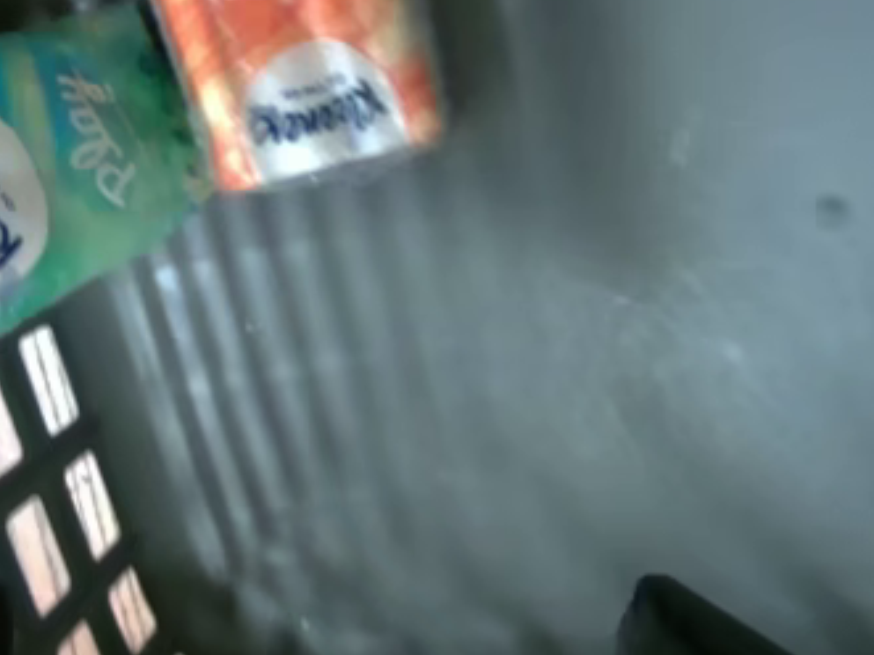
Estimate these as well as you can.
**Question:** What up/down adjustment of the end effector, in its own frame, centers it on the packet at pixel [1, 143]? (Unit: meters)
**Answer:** Move the gripper 0.030 m up.

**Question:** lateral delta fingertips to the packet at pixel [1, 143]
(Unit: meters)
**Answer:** Maybe 0.056 m to the left.

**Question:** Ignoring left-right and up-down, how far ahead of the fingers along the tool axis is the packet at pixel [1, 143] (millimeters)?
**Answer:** 83 mm.

